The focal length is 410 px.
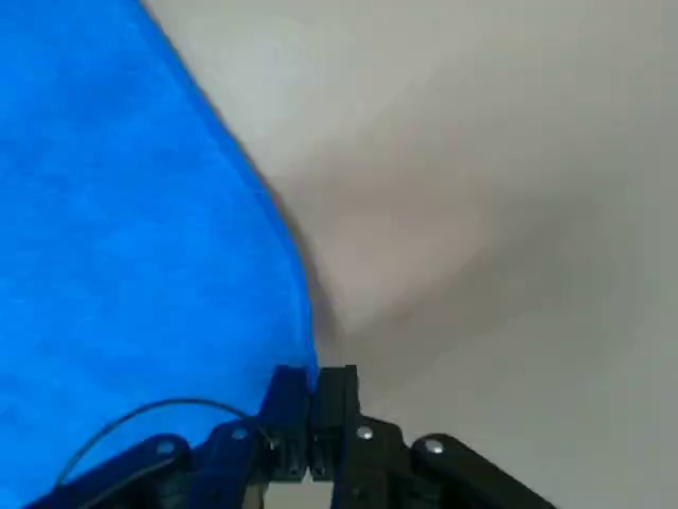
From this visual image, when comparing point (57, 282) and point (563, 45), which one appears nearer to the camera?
point (563, 45)

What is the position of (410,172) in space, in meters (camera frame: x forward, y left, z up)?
(0.163, -0.027, 0.034)

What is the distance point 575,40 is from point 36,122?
8.09 inches

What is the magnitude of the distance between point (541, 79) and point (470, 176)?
43mm

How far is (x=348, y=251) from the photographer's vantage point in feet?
0.565

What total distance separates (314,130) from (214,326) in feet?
0.306

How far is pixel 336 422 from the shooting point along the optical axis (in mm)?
112

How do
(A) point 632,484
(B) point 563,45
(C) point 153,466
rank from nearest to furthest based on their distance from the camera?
(C) point 153,466
(B) point 563,45
(A) point 632,484

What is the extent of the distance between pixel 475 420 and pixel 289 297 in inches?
4.20

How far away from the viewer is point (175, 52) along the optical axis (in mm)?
152

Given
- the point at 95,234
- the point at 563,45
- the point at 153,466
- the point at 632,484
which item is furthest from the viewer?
the point at 632,484

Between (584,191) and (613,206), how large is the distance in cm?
1.4

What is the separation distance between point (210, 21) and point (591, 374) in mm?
218

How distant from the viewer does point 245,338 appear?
180 millimetres

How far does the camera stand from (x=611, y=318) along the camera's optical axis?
0.178m

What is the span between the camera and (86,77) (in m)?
0.153

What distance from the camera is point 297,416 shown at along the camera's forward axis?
0.370ft

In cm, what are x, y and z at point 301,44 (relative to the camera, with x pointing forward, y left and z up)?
(15.0, 1.5, 7.9)

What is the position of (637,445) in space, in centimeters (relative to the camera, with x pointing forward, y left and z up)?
(19.7, -14.3, -9.1)

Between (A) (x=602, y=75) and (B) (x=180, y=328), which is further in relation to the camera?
(B) (x=180, y=328)

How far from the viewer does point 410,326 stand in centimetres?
18.1

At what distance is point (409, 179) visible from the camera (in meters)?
0.163

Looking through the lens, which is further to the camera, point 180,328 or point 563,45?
point 180,328
